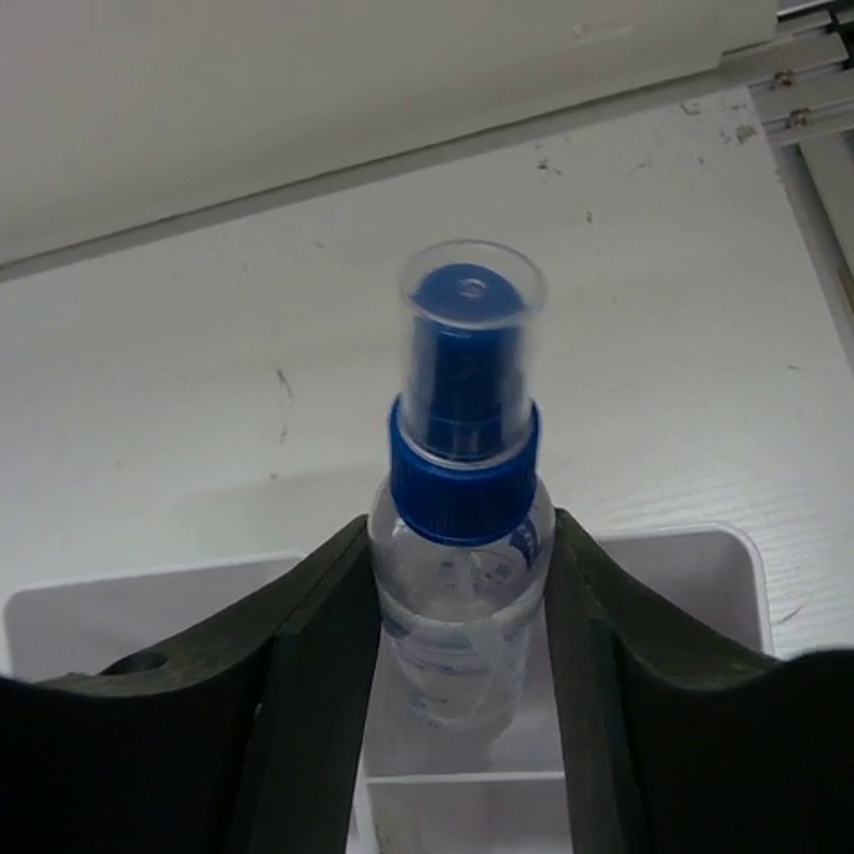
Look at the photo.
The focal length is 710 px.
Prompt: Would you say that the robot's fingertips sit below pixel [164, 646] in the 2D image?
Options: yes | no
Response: no

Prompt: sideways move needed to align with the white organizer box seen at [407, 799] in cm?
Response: left by 1.6cm

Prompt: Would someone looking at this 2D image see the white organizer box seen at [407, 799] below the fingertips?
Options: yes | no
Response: yes

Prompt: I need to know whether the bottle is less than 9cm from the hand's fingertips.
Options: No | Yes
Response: Yes

